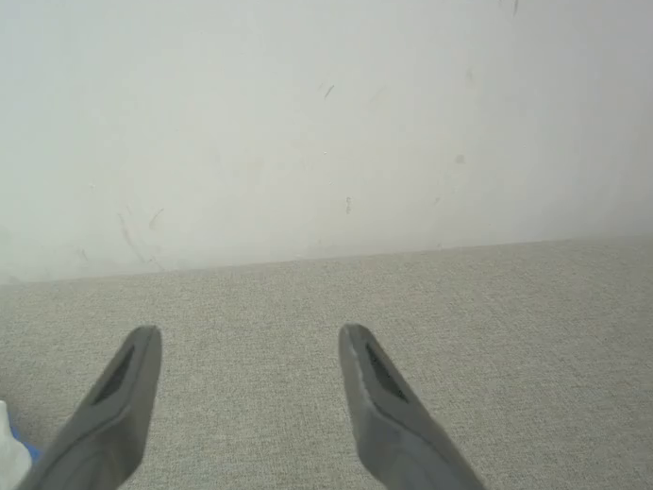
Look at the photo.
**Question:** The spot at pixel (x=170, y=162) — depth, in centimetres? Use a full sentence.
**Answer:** The spot at pixel (x=170, y=162) appears at a camera distance of 48.8 centimetres.

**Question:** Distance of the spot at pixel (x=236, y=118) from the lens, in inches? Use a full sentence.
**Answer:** From the lens, the spot at pixel (x=236, y=118) is about 18.9 inches away.

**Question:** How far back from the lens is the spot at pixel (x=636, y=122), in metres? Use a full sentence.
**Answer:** In this image, the depth of the spot at pixel (x=636, y=122) is roughly 0.568 metres.

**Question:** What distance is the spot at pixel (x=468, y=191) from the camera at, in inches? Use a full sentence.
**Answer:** Seen from the camera, the spot at pixel (x=468, y=191) lies at a depth of 22.6 inches.

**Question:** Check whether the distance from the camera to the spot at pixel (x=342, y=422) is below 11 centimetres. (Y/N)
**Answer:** N

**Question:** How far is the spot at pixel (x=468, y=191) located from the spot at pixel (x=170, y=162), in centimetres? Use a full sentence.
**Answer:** Taking depth into account, the spot at pixel (x=468, y=191) and the spot at pixel (x=170, y=162) are 34.2 centimetres apart.

